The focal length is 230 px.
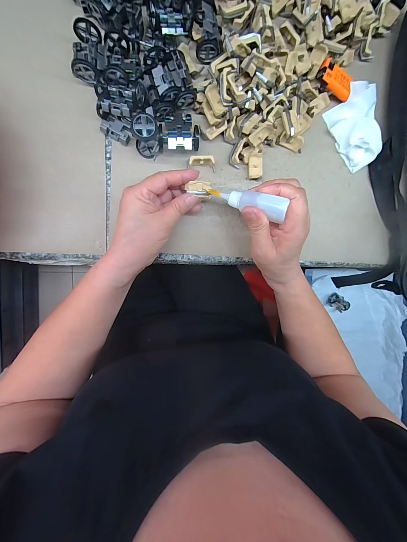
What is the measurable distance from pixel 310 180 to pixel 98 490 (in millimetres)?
381

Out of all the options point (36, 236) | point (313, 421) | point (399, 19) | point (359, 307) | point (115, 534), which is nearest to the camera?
point (115, 534)

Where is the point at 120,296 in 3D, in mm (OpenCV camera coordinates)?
(-97, 30, 263)

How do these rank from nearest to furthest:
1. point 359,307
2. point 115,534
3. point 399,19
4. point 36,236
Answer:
point 115,534 < point 36,236 < point 399,19 < point 359,307

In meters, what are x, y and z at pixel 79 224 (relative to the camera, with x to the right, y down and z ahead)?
(-0.152, -0.057, 0.275)

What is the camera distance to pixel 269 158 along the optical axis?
0.31m

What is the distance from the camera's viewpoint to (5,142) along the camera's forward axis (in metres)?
0.25

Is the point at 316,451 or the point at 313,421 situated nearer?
the point at 316,451

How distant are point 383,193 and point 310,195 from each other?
0.11 metres

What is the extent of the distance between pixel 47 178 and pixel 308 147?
13.33 inches

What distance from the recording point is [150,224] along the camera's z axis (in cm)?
22.8

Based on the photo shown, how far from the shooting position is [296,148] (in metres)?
0.30

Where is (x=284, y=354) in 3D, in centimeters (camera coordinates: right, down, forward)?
(9.6, 9.8, 26.6)

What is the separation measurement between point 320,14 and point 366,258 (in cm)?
32.1

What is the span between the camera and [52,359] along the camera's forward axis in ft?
0.79

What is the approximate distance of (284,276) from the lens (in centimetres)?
26.7

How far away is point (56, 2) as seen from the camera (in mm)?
254

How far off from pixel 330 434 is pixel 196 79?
1.303 ft

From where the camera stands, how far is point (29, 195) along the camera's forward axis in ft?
0.86

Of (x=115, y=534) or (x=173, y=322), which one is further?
(x=173, y=322)

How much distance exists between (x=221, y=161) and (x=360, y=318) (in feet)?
2.06

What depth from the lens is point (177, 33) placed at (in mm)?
264

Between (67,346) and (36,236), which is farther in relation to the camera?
(36,236)
